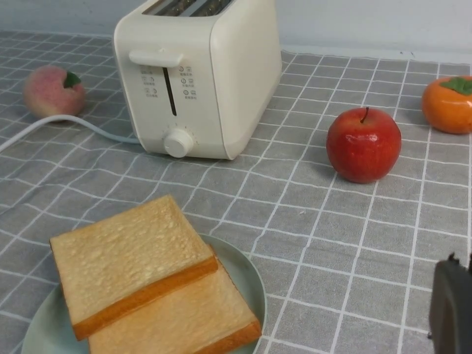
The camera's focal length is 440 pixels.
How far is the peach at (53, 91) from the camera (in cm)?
62.0
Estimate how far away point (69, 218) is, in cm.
48.2
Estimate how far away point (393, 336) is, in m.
0.349
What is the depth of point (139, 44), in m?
0.455
